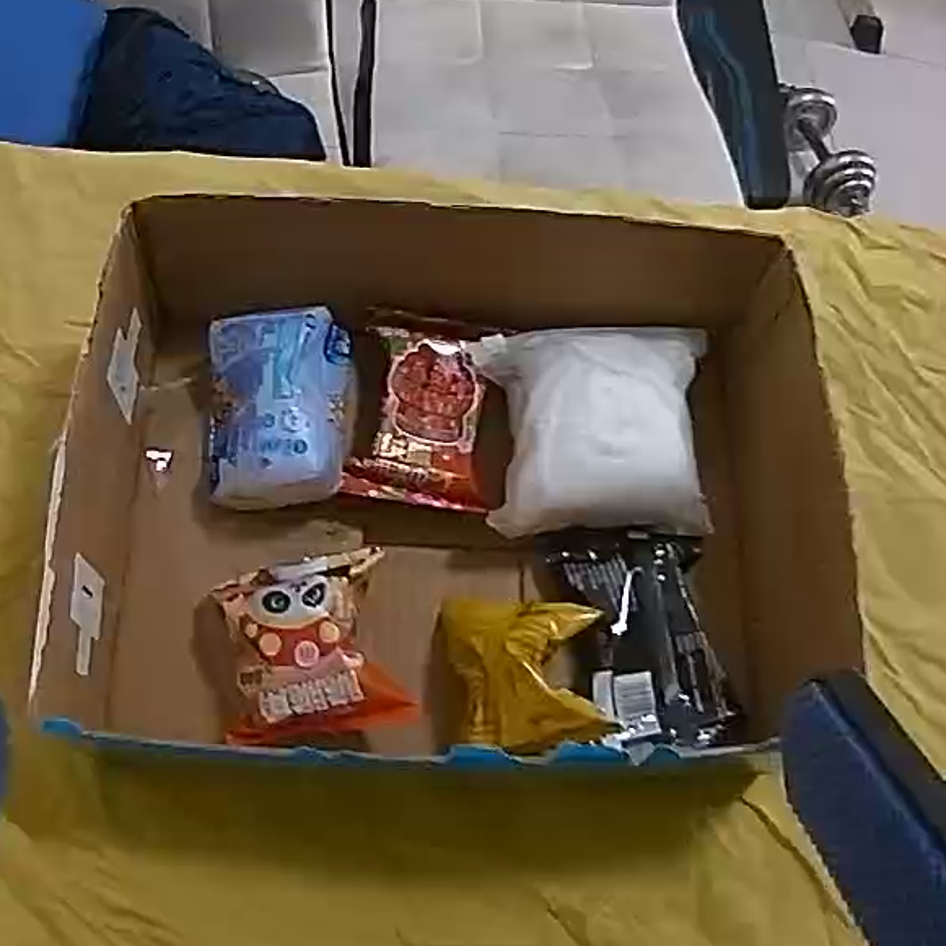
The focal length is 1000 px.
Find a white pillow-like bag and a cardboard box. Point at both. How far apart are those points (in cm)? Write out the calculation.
White pillow-like bag: pixel (604, 450), depth ≈ 47.1 cm
Cardboard box: pixel (134, 634), depth ≈ 47.3 cm
Difference in the image plane ≈ 24.7 cm
Depth difference = 47.3 - 47.1 = 0.2 cm
Straight-line distance = sqrt(difference in the image plane^2 + depth difference^2) = sqrt(24.7^2 + 0.2^2) = 24.7 cm
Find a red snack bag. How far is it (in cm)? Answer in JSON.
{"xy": [414, 456], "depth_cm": 49.5}
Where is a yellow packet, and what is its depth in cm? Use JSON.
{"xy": [495, 640], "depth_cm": 43.6}
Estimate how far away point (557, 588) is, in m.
0.497
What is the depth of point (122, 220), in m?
0.461
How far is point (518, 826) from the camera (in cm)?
43.9
